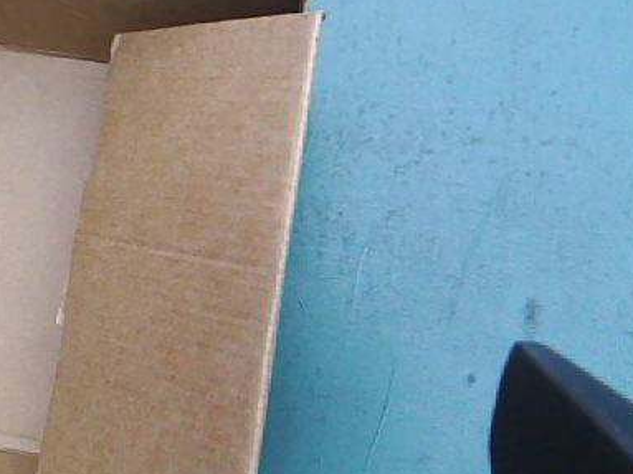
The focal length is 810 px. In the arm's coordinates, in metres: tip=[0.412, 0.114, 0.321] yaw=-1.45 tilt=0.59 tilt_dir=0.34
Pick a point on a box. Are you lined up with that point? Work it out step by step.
Box: pixel (57, 119)
Where the gripper would land: (264, 376)
Gap right in the picture ~ -0.102 m
Gap up in the picture ~ 0.111 m
Picture right, in the arm's axes = (cos(yaw), sin(yaw)) = (cos(-1.45), sin(-1.45)) = (0.121, -0.993)
Picture up, in the arm's axes = (-sin(yaw), cos(yaw)) = (0.993, 0.121)
Move = gap right * picture right + gap up * picture up = -0.102 * (0.121, -0.993) + 0.111 * (0.993, 0.121) = (0.098, 0.115) m
Target = tip + move = (0.412, 0.114) + (0.098, 0.115) = (0.510, 0.229) m
Distance to move = sqrt(0.098**2 + 0.115**2) = 0.151 m
Lined up (within 0.02 m)? 0.151 >= 0.02, so no
